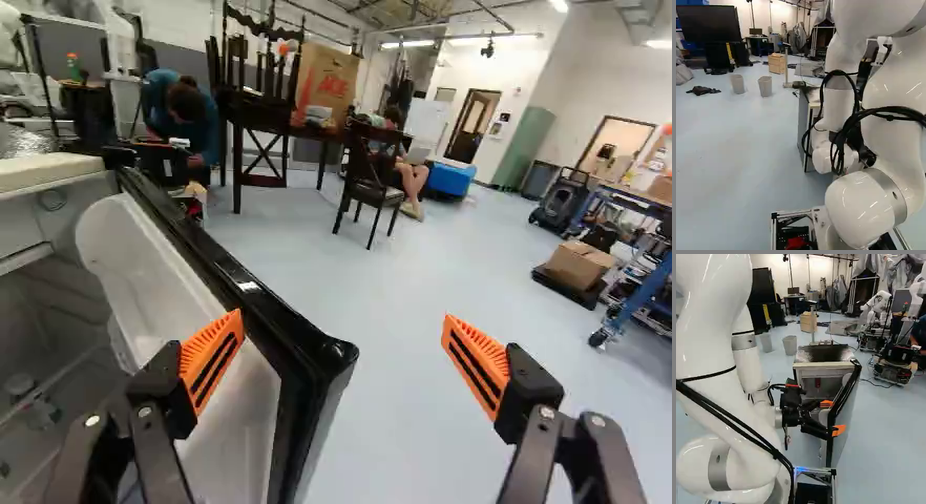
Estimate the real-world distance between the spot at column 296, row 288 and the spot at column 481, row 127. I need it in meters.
6.71 m
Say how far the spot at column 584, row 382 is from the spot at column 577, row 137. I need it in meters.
6.39 m
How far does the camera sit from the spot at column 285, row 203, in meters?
2.62 m
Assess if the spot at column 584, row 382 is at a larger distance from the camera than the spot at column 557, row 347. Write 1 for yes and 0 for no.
0
